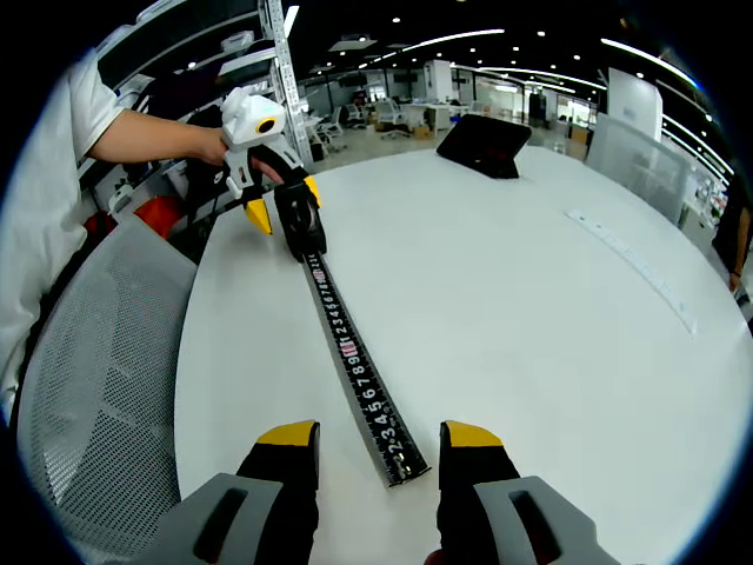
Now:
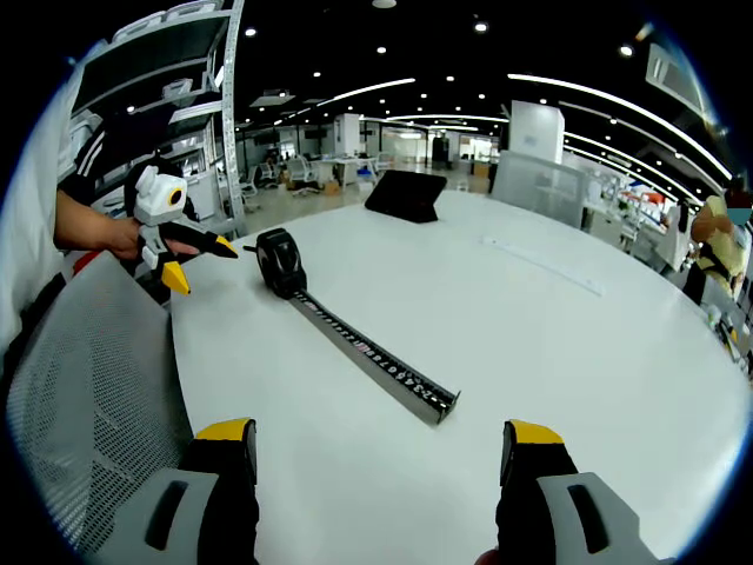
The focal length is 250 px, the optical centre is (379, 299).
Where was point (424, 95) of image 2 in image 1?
[516, 48]
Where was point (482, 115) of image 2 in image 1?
[579, 78]
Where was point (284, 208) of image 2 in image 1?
[371, 149]
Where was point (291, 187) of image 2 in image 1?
[379, 129]
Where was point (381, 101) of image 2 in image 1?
[472, 50]
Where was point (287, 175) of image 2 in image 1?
[375, 117]
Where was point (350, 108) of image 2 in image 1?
[438, 55]
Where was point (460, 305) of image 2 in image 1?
[511, 306]
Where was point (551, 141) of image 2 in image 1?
[649, 119]
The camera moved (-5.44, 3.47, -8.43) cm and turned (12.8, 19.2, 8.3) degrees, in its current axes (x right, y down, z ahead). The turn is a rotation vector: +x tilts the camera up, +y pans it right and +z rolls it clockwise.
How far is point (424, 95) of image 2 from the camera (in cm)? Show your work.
Same point in image 1: (516, 48)
Lens distortion: too large to triangulate
Estimated depth ≈ 421.9 cm
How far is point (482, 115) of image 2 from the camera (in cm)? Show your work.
Same point in image 1: (579, 78)
Lens distortion: too large to triangulate
Estimated depth ≈ 428.2 cm
